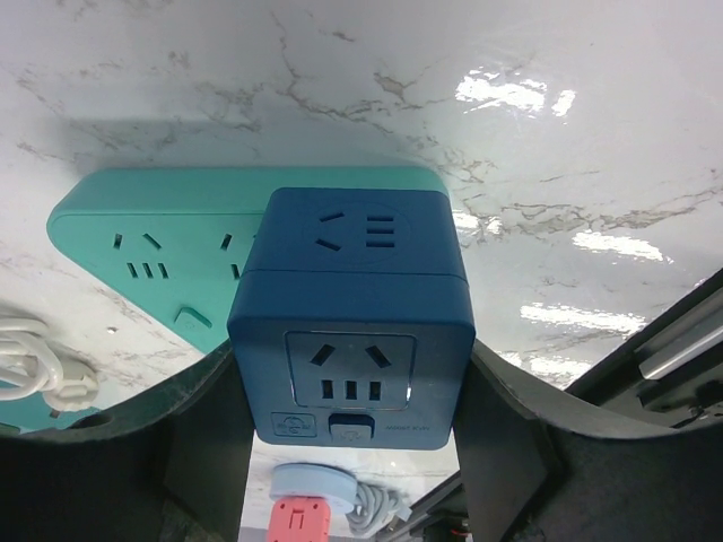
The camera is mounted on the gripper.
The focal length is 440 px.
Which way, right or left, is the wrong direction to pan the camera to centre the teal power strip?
right
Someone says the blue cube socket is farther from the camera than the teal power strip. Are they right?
no
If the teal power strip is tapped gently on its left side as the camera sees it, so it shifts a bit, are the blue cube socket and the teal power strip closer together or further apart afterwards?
closer together
